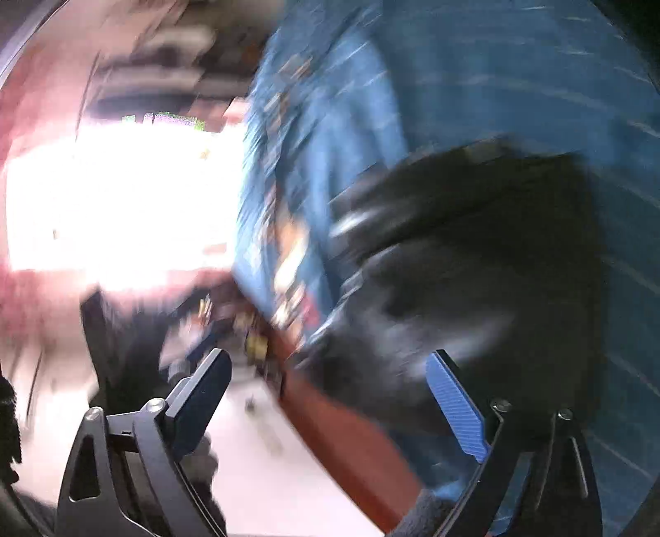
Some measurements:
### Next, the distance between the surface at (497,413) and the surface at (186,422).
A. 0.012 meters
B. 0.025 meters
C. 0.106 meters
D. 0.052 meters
C

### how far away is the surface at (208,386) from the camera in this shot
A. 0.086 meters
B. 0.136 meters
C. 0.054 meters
A

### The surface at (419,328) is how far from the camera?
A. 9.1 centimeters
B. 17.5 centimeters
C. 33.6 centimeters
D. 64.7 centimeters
B

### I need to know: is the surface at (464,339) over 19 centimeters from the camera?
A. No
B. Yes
A

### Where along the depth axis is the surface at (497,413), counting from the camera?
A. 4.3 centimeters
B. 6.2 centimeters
B

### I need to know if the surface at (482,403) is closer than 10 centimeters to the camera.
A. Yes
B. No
A

